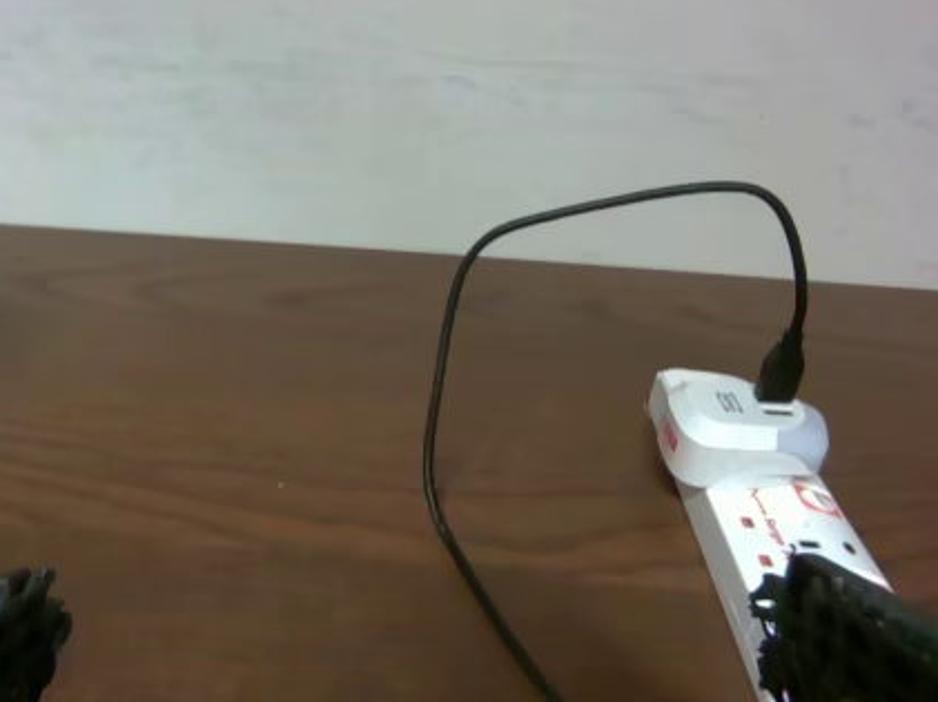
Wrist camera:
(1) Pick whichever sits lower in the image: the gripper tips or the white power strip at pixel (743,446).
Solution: the gripper tips
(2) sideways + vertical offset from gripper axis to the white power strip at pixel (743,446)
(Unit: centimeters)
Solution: right by 15.2 cm / down by 9.3 cm
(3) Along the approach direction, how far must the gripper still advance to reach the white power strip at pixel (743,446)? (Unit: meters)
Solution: 0.206 m
